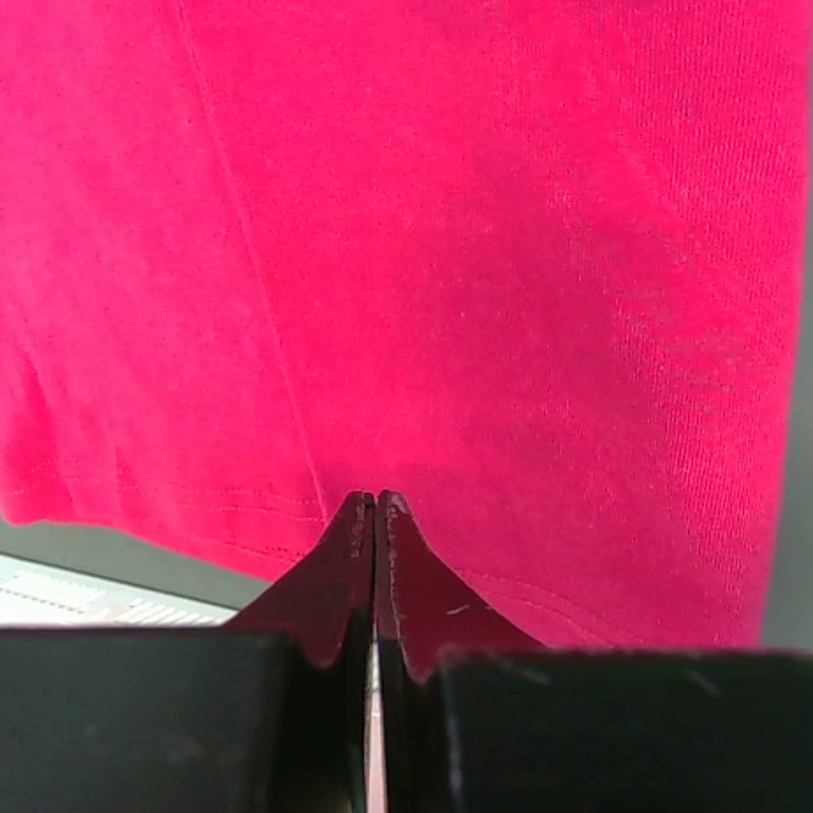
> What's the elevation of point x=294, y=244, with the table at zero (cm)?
Around 0.0 centimeters.
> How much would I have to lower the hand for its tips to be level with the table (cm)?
Around 3.5 centimeters.
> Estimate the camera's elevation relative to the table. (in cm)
Around 13.5 centimeters.
